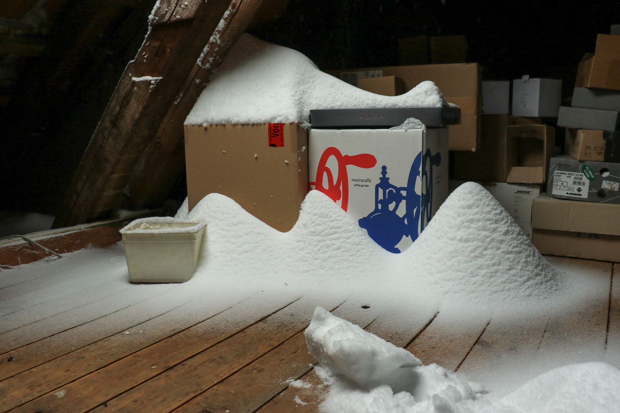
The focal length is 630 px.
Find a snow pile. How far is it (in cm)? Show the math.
Location: (369, 269)
Edges: (177, 217), (558, 275)
Span in the image = √((558 - 177)² + (275 - 217)²) = 385 px
True span ≈ 99.7 cm
Distance = focal length × true span / span in the image = 630 × 99.7 / 385 = 163.1 cm
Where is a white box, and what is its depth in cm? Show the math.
Location: (382, 178)
Edges: (308, 150), (444, 199)
Span in the image = √((444 - 308)² + (199 - 150)²) = 145 px
True span ≈ 40.0 cm
Distance = focal length × true span / span in the image = 630 × 40.0 / 145 = 173.8 cm
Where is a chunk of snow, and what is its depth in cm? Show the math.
Location: (285, 88)
Edges: (207, 86), (443, 97)
Span in the image = √((443 - 207)² + (97 - 86)²) = 236 px
True span ≈ 68.4 cm
Distance = focal length × true span / span in the image = 630 × 68.4 / 236 = 182.6 cm
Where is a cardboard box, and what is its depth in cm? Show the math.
Location: (451, 88)
Edges: (328, 70), (479, 114)
Span in the image = √((479 - 328)² + (114 - 70)²) = 157 px
True span ≈ 48.6 cm
Distance = focal length × true span / span in the image = 630 × 48.6 / 157 = 195.0 cm
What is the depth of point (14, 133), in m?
2.306
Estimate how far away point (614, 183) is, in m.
1.843
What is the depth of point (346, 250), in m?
1.682
